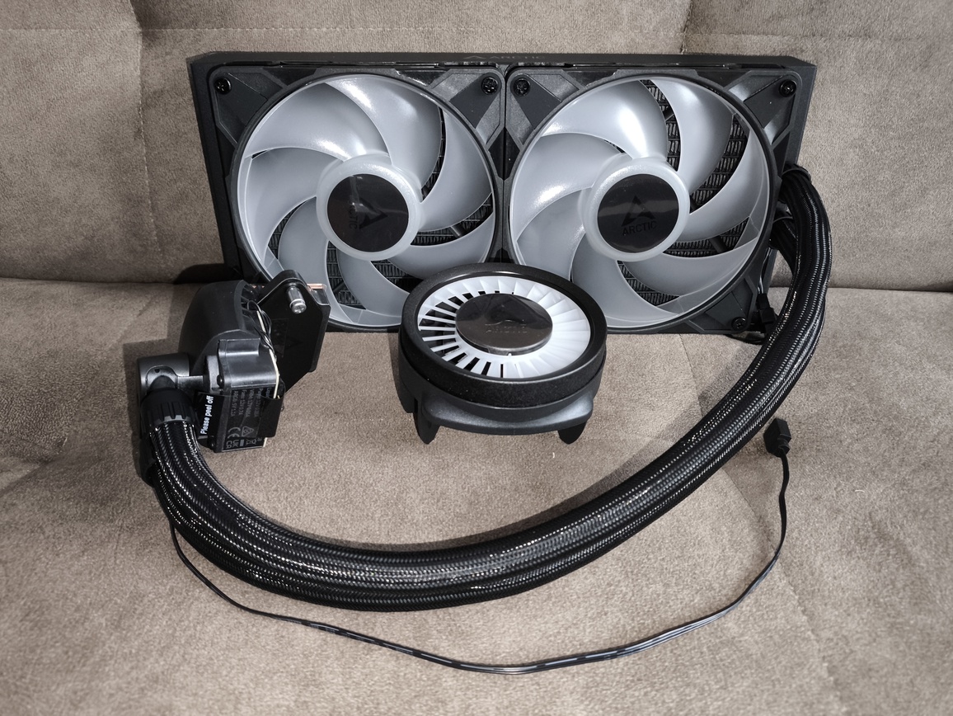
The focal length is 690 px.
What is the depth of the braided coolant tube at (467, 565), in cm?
31.4
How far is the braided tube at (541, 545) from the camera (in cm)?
31.4
